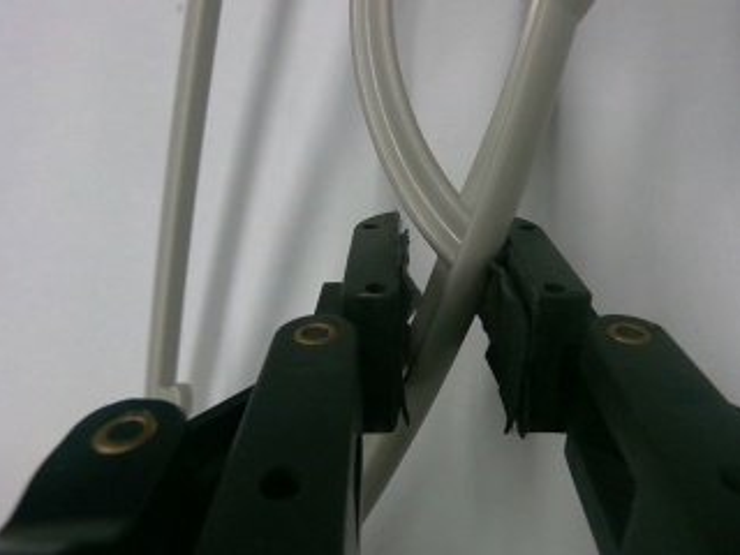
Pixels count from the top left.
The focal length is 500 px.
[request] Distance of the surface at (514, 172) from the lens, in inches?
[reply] 3.5 inches
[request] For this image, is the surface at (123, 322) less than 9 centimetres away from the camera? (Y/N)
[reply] N
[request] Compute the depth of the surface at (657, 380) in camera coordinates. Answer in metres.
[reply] 0.063 metres
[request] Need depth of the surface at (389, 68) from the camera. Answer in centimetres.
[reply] 9.4 centimetres
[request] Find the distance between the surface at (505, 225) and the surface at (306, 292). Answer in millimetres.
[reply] 80 millimetres
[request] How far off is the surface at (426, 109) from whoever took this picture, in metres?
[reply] 0.145 metres
